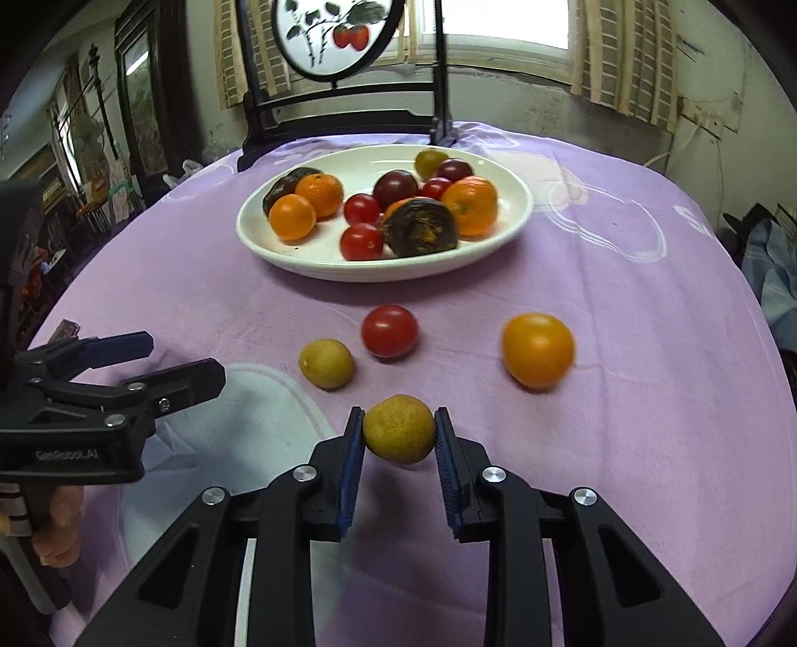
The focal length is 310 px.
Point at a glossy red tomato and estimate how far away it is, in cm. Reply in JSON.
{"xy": [390, 331], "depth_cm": 15.3}
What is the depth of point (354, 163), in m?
0.319
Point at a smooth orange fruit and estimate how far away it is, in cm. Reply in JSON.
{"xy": [538, 350], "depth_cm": 13.4}
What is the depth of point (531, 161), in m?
0.330
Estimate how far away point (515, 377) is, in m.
0.147
